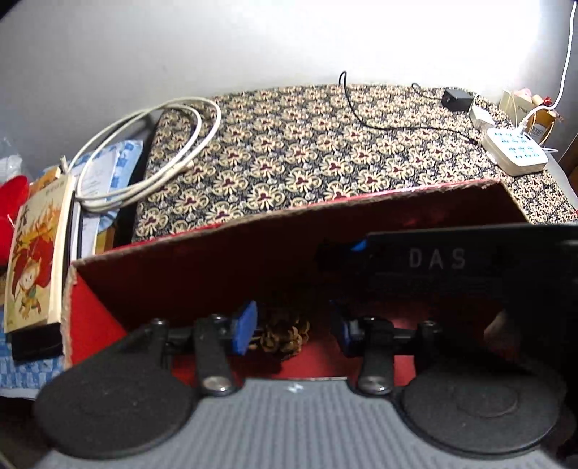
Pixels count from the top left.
How far are the pine cone at x=284, y=334 and the box at x=217, y=231 from each other? I need it in inches. No need to be exact. Number only. 4
Measure point x=184, y=209 to point x=408, y=317, straight line. I need it in inches. No need to be exact. Number only. 10
Can you tell how far the pine cone at x=284, y=334 is from the camera? I need it in inches. No need to be exact. Number only. 7
From the camera, how far is point x=410, y=320? I need it in inches. No need to be exact. Number only. 9
If you measured from the camera, would the box at x=217, y=231 or point x=277, y=323 be closer? box at x=217, y=231
What's the distance to point x=408, y=317 from the camera position? I need it in inches. No need to be exact. Number only. 9
